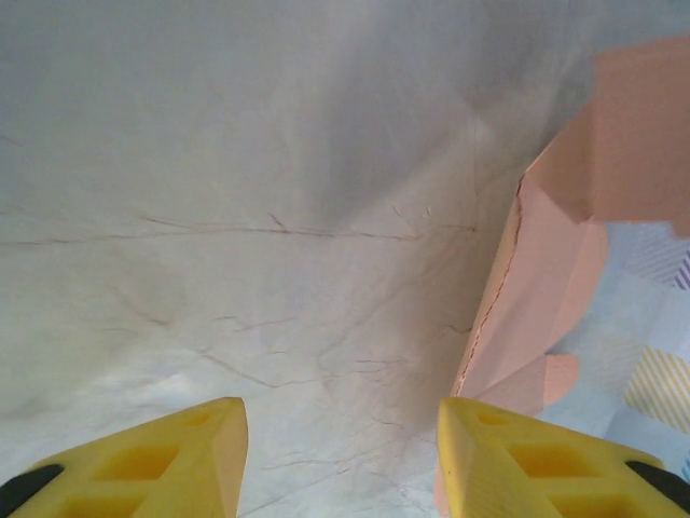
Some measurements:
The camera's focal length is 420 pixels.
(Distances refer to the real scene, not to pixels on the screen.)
How long would a straight line from the spot at pixel 571,275 to the spot at pixel 253,67 be? Roughly is fine.
Best guess: 254 millimetres.
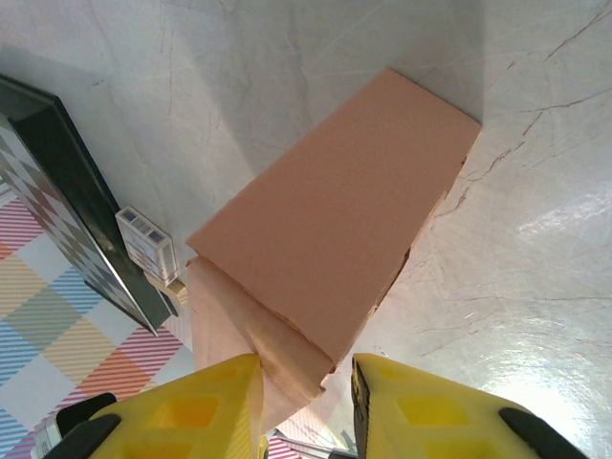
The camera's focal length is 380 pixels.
How long would a straight line from the spot at pixel 59,114 to the spot at pixel 358,226 be? Roughly is fine.
Best guess: 331 millimetres.
